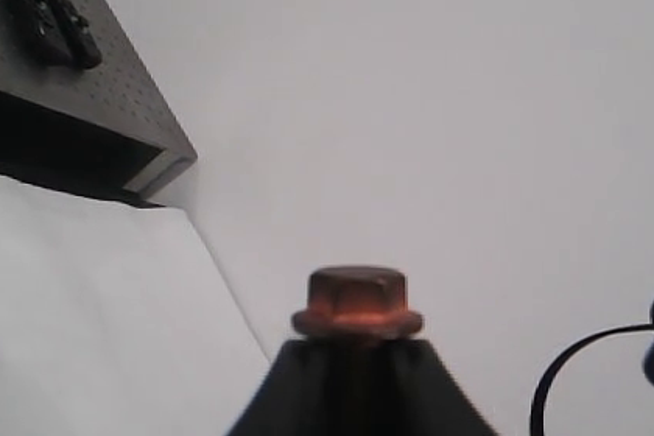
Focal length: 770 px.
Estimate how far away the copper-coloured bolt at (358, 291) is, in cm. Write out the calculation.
Physical size ≈ 1.0 cm
Endpoints: (357, 336), (360, 267)
Size in the image = √((360 − 357)² + (336 − 267)²) = 69 px
Distance from the camera = focal length × physical size ÷ size in the image = 770 × 1.0 ÷ 69 = 11.2 cm
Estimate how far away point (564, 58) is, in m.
0.760
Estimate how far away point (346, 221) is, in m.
0.823
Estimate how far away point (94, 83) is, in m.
0.770
